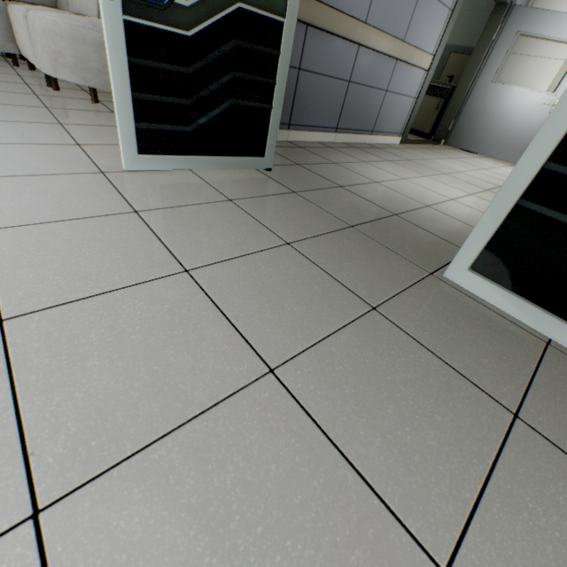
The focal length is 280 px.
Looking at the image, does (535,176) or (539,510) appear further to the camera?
(535,176)

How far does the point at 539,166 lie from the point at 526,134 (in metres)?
5.74

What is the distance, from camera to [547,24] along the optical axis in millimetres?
4355

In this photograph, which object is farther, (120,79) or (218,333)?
(120,79)

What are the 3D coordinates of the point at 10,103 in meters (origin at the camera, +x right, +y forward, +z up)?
(-2.16, 2.24, 1.43)

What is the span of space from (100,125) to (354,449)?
2.79 metres

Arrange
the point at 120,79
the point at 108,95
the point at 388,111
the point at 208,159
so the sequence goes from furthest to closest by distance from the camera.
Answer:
the point at 388,111 → the point at 108,95 → the point at 208,159 → the point at 120,79

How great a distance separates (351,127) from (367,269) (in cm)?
320

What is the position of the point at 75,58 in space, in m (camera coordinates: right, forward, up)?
(-1.84, 2.51, 1.99)

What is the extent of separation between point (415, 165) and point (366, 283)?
3.01 meters

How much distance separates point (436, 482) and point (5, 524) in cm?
80

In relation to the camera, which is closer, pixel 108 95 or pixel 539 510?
pixel 539 510

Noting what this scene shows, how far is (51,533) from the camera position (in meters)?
0.45

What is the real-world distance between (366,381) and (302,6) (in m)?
3.08

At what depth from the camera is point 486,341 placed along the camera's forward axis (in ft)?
3.42

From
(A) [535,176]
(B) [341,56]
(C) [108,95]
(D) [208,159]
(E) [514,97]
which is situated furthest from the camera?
(E) [514,97]

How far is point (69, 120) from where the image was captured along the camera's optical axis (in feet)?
7.14

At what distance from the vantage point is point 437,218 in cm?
204

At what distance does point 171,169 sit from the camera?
1752 millimetres

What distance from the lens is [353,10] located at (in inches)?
110

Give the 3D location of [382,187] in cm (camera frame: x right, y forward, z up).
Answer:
(84, 241, 82)

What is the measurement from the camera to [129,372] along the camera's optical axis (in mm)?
685

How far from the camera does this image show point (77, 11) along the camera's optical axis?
3.26 m
